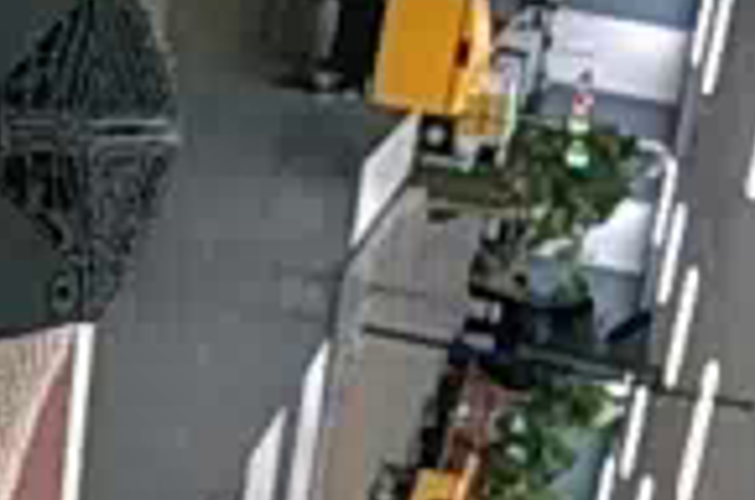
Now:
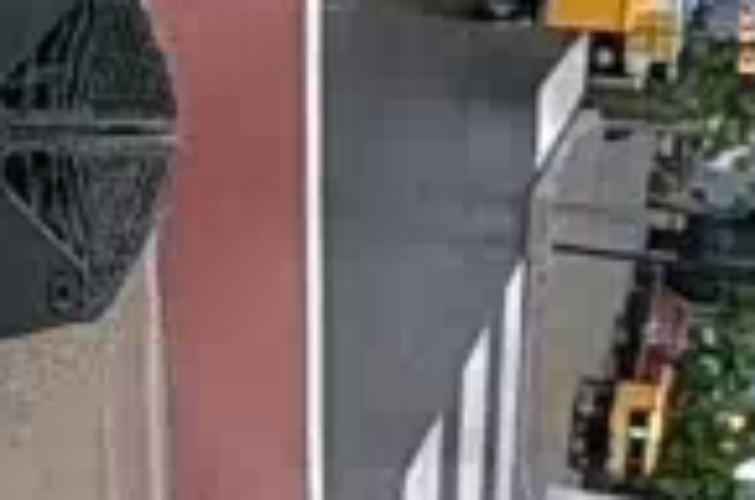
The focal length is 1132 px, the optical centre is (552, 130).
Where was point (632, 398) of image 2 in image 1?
[432, 489]
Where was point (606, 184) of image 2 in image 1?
[426, 266]
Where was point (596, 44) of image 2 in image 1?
[426, 122]
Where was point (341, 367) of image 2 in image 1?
[105, 456]
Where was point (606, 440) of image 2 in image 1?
out of view
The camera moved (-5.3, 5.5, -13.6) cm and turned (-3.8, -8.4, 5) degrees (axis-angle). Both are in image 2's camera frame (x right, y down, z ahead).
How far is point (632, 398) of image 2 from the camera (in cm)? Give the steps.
Same point in image 1: (432, 489)
Lens distortion: small
With the camera's turn undone = (432, 489) rotated by (3.8, 8.4, -5) degrees = (627, 409)
Parallax in y = 409 - 398 = 11 px
Pixels from centre = 409 - 130 = 279 px
Depth = (focal length · move down - pixels from centre · move ahead) / parallax = (1132 · 5.5 - 279 · (-13.6)) / 11 = (6226 - (-3794.4)) / 11 = 10020.4 / 11 = 910.9 cm
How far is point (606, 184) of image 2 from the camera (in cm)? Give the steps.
Same point in image 1: (426, 266)
Lens distortion: small
With the camera's turn undone = (426, 266) rotated by (3.8, 8.4, -5) degrees = (602, 193)
Parallax in y = 193 - 184 = 9 px, too small to triangulate
Depth ≈ 965.3 cm
